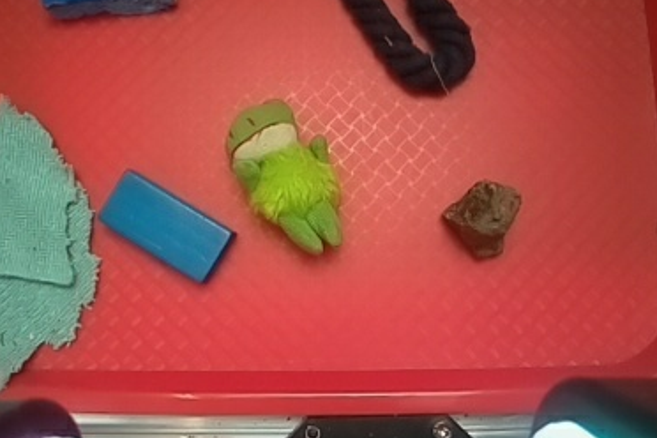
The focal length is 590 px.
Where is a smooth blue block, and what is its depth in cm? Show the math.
Pixel: (166, 226)
Endpoints: (110, 194), (219, 259)
Apparent span = √((219 − 110)² + (259 − 194)²) = 127 px
True span ≈ 6.8 cm
Depth = focal length × true span / apparent span = 590 × 6.8 / 127 = 31.6 cm
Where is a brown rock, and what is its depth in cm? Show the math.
Pixel: (481, 218)
Endpoints: (461, 242), (517, 191)
Apparent span = √((517 − 461)² + (242 − 191)²) = 76 px
True span ≈ 3.9 cm
Depth = focal length × true span / apparent span = 590 × 3.9 / 76 = 30.3 cm
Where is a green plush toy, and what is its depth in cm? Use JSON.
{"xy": [285, 173], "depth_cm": 28.1}
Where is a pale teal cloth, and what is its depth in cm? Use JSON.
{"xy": [13, 235], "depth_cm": 31.7}
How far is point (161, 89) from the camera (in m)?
0.322
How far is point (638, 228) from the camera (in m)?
0.311
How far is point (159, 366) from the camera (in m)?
0.311
